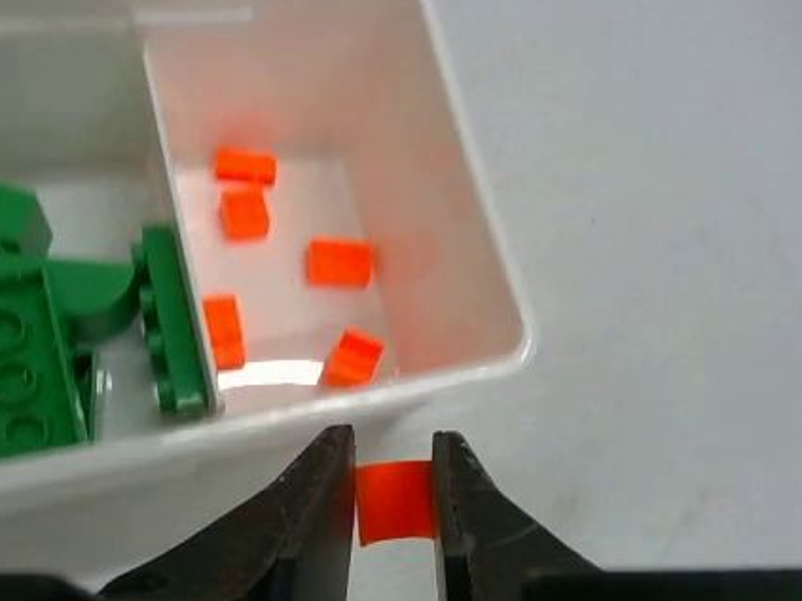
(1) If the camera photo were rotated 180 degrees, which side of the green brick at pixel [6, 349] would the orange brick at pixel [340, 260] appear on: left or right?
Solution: left
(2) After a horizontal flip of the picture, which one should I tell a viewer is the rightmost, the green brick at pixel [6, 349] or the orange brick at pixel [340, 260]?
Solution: the green brick
